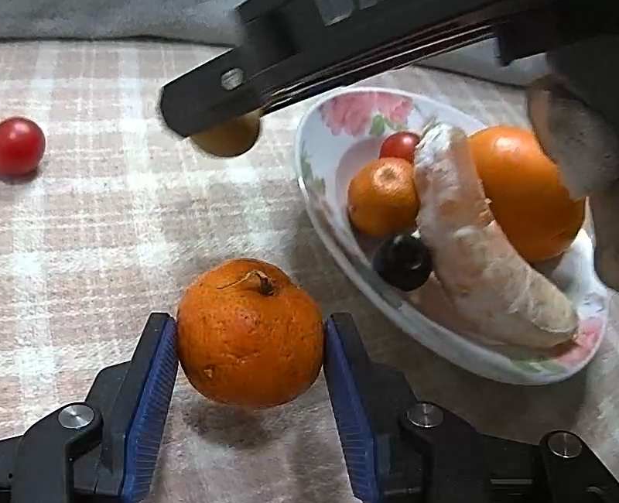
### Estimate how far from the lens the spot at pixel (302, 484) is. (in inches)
5.5

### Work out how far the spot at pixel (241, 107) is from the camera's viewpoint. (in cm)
11.8

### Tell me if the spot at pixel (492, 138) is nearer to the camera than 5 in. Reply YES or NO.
NO

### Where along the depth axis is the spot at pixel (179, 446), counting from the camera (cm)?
13.4

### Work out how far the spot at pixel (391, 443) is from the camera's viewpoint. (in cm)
8.0

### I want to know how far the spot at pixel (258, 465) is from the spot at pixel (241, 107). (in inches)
4.2

